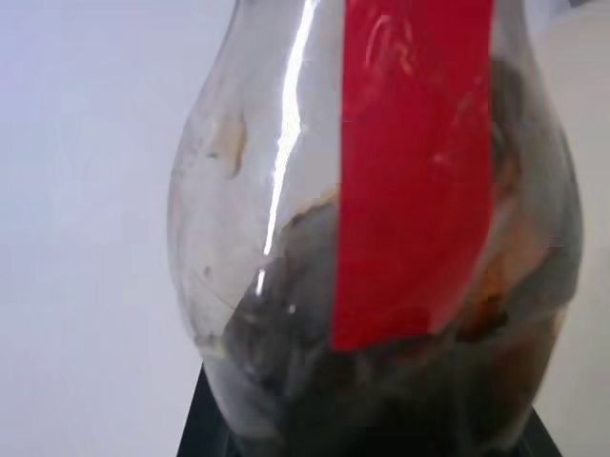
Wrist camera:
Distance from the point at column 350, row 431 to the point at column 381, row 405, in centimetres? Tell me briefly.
Roughly 0.8 cm in a straight line.
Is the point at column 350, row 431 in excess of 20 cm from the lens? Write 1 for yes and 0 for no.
0
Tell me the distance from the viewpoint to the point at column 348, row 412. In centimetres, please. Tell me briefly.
Close to 7.2 cm.
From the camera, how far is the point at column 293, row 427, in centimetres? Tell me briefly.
Estimated at 8.5 cm.
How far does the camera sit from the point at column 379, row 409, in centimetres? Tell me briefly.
Maybe 7.1 cm.
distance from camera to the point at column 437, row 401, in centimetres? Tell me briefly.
The point at column 437, row 401 sits about 7.1 cm away.
